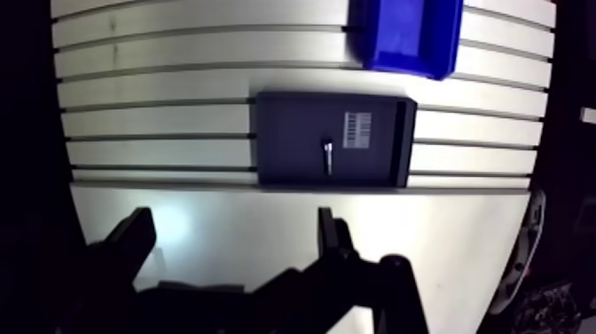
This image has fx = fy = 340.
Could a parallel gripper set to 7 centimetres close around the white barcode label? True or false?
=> True
